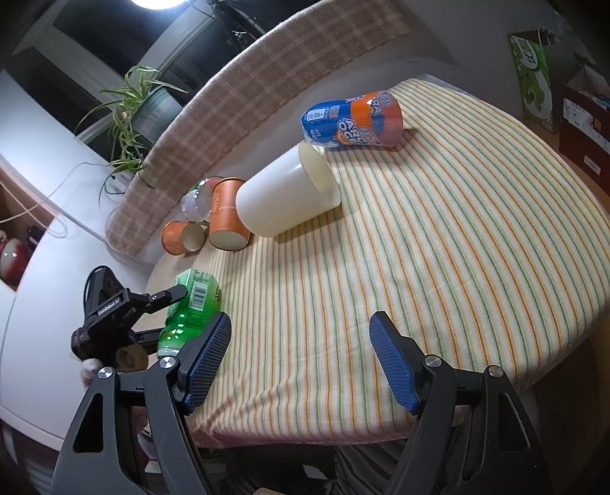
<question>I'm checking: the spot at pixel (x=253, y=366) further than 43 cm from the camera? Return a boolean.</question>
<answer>false</answer>
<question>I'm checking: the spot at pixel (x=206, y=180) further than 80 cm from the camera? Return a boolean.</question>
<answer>false</answer>
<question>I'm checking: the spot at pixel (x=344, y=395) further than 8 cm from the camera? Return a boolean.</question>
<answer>true</answer>
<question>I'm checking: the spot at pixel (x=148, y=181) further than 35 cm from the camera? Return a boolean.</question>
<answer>true</answer>
